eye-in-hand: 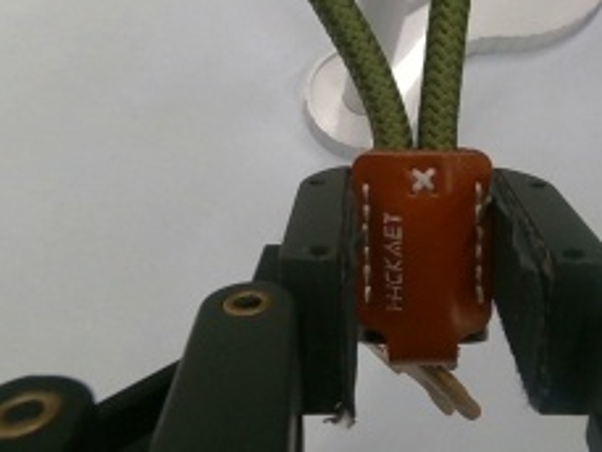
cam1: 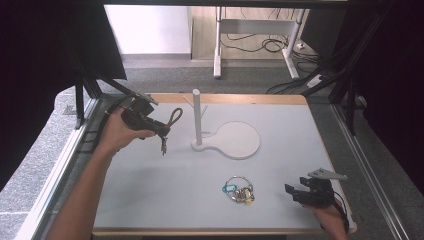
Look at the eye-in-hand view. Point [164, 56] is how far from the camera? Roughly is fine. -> 31 cm.
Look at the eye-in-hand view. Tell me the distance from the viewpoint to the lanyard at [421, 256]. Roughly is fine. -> 9 cm.
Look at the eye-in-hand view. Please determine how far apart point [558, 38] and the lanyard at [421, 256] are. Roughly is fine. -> 27 cm.
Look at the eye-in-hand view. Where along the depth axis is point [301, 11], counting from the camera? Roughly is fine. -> 31 cm.
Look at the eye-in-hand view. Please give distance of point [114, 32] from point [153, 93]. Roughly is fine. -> 4 cm.
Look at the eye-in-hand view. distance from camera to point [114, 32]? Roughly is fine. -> 31 cm.
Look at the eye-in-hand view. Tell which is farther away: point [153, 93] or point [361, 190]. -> Point [153, 93].
